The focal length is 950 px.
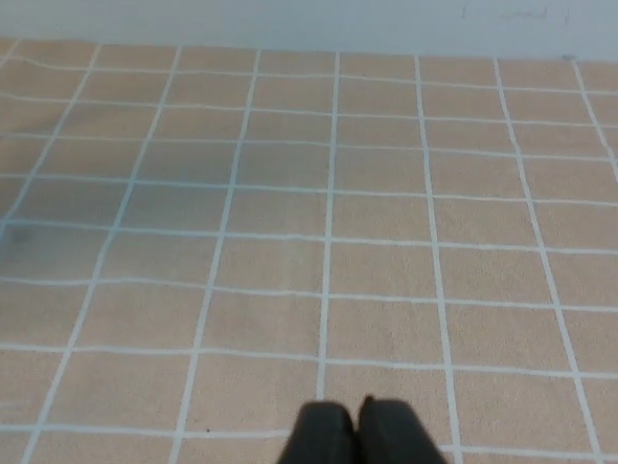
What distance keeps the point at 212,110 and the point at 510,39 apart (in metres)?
0.194

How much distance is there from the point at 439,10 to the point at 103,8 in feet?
0.665

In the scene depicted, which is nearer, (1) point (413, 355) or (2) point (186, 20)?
(1) point (413, 355)

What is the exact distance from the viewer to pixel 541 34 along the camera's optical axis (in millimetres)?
578

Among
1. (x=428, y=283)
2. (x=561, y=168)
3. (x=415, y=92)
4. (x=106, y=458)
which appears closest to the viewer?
(x=106, y=458)

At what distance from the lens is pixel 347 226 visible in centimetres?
43.0

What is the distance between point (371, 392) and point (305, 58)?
0.932 feet

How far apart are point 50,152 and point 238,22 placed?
0.525 ft

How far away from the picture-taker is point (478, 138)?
0.501 m

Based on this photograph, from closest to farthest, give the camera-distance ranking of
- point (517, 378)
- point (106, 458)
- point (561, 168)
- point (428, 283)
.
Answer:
point (106, 458) < point (517, 378) < point (428, 283) < point (561, 168)

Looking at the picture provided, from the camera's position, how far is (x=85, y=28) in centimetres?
57.7

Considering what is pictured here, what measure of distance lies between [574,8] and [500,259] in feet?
0.736

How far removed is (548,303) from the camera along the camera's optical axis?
0.390 metres

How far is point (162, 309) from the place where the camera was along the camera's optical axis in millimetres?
376

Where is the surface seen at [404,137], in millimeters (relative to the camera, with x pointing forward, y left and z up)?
(500, -50, 50)

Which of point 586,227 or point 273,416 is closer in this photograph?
point 273,416

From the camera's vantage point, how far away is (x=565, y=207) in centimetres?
45.1

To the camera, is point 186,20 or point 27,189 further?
point 186,20

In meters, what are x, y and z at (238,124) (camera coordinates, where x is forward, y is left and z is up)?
(0.506, 0.038, 0.058)

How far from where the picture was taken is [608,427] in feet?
1.098

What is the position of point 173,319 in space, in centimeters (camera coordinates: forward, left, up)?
(37.0, 5.3, -3.4)

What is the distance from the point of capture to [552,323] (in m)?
0.379

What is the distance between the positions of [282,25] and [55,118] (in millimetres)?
154
